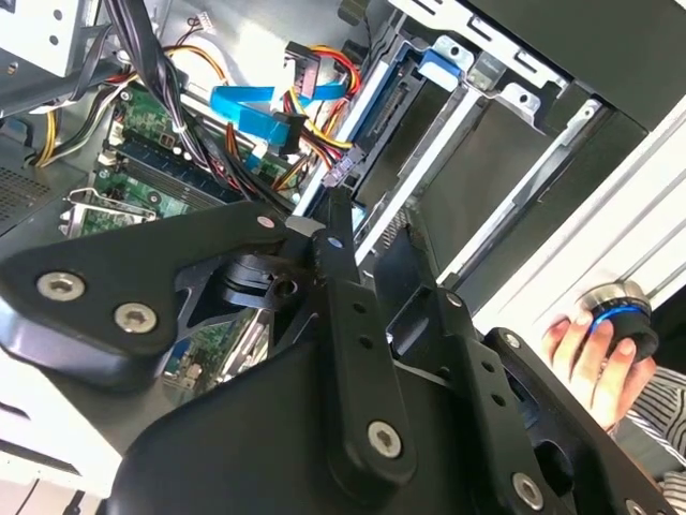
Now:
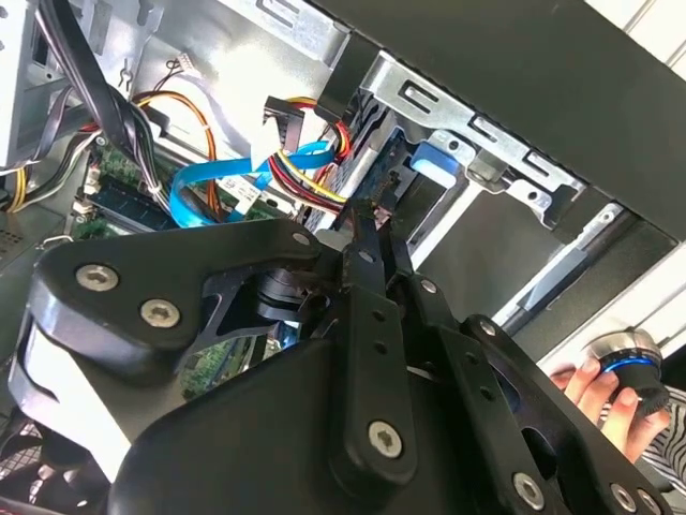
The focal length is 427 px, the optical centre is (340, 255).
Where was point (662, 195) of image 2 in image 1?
[634, 87]
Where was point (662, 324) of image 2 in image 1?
[650, 276]
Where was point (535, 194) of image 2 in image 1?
[526, 97]
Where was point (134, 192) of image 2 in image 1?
[155, 145]
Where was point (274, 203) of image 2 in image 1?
[285, 156]
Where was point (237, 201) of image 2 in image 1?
[254, 145]
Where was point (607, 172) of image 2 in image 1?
[585, 65]
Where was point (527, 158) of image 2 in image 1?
[518, 56]
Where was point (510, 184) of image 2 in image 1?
[504, 87]
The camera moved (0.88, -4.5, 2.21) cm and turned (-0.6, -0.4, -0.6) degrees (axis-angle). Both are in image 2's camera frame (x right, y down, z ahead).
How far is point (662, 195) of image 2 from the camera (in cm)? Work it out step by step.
In image 1: (634, 87)
Lens distortion: small
Corrected for the turn = (634, 87) rotated by (0.6, 0.4, 0.6) degrees = (641, 84)
Disparity in y = 84 - 195 = -111 px
Pixels from centre = 84 - 255 = -171 px
Depth = (focal length * move down - pixels from centre * move ahead) / disparity = (427 * (-4.5) - (-171) * 2.21) / (-111) = (-1921.5 - (-377.91)) / (-111) = -1543.59 / (-111) = 13.9 cm
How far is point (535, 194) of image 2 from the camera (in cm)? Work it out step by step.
In image 1: (526, 97)
Lens distortion: small
Corrected for the turn = (526, 97) rotated by (0.6, 0.4, 0.6) degrees = (532, 93)
Disparity in y = 93 - 194 = -101 px
Pixels from centre = 93 - 255 = -162 px
Depth = (focal length * move down - pixels from centre * move ahead) / disparity = (427 * (-4.5) - (-162) * 2.21) / (-101) = (-1921.5 - (-358.02)) / (-101) = -1563.48 / (-101) = 15.5 cm
